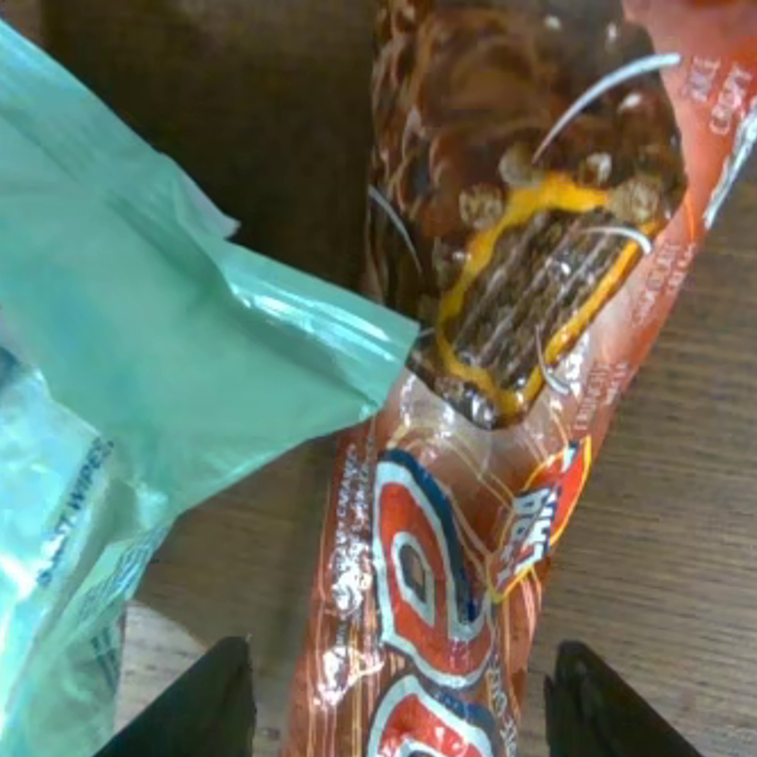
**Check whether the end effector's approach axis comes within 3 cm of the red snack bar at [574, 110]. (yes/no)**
no

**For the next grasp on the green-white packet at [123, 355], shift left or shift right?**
Hmm, left.

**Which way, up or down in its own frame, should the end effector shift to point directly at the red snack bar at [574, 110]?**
It's up in the gripper's frame.

